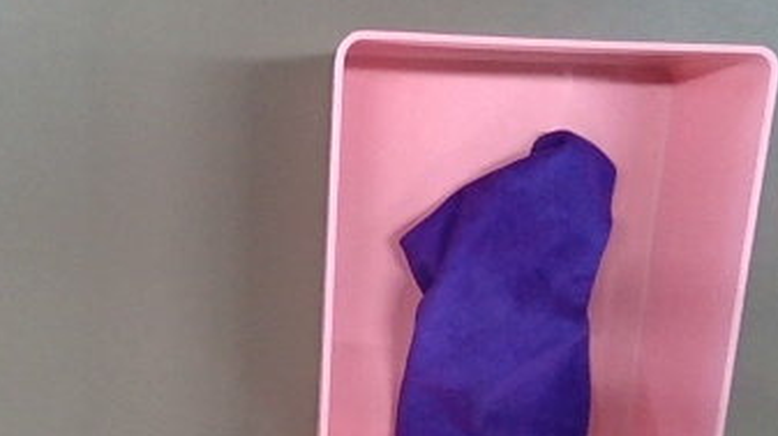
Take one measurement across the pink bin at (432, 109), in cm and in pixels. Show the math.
True size ≈ 24.8 cm
Edges: (327, 305), (737, 322)
Size in pixels = sqrt((737 - 327)^2 + (322 - 305)^2) = 410 px
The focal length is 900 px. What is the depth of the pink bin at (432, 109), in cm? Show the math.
Distance = focal length * true size / size in pixels = 900 * 24.8 / 410 = 54.4 cm
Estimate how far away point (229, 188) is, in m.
0.58
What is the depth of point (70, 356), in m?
0.60
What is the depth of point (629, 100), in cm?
57.4
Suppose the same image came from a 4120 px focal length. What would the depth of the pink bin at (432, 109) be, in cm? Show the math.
Distance = focal length * true size / size in pixels = 4120 * 24.8 / 410 = 249.2 cm
